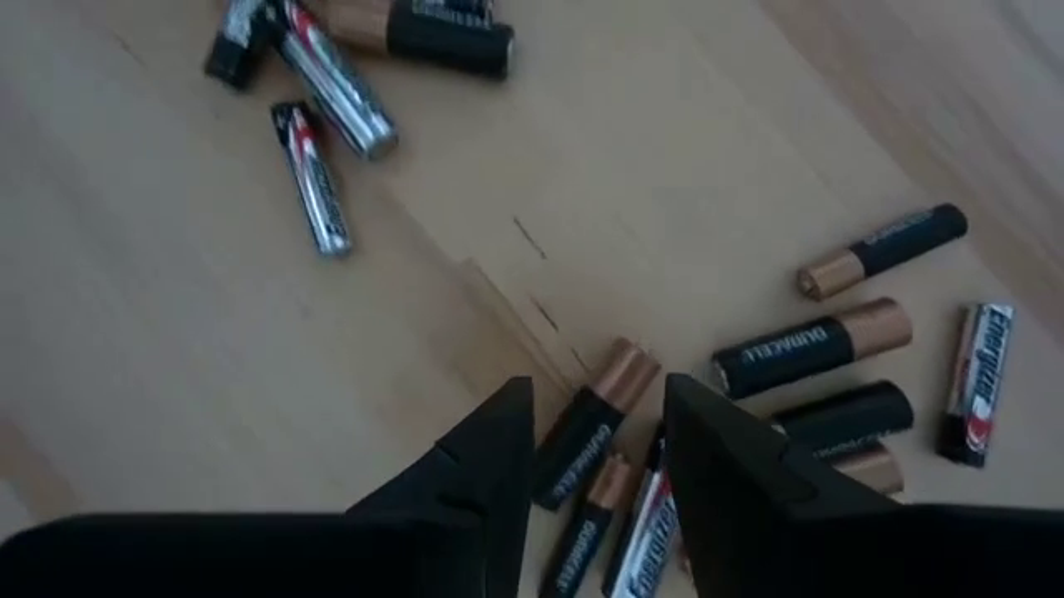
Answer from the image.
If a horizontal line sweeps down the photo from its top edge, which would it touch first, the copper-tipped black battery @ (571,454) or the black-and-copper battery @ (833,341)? the black-and-copper battery
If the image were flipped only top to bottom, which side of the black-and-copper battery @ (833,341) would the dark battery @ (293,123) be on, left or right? left
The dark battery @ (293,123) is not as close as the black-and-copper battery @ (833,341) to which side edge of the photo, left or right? right
